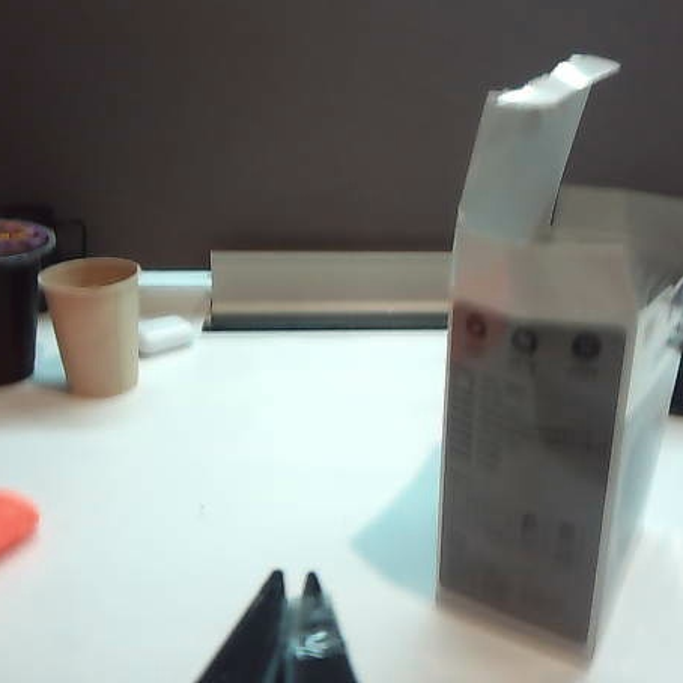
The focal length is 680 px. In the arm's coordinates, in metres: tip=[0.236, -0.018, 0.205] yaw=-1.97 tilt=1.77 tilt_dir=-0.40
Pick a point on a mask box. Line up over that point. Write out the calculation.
Mask box: pixel (564, 414)
Where the gripper would land: below the picture
Error right in the picture ≈ 0.091 m
Error up in the picture ≈ 0.174 m
Picture right, in the arm's axes = (cos(yaw), sin(yaw)) = (cos(-1.97), sin(-1.97)) = (-0.389, -0.921)
Picture up, in the arm's axes = (-sin(yaw), cos(yaw)) = (0.921, -0.389)
Move = error right × picture right + error up × picture up = 0.091 × (-0.389, -0.921) + 0.174 × (0.921, -0.389) = (0.125, -0.151) m
New position = tip + move = (0.236, -0.018) + (0.125, -0.151) = (0.361, -0.169) m
Length of the move = √(0.125² + (-0.151)²) = 0.196 m
Already lined up (within 0.02 m)? 0.196 ≥ 0.02, so no
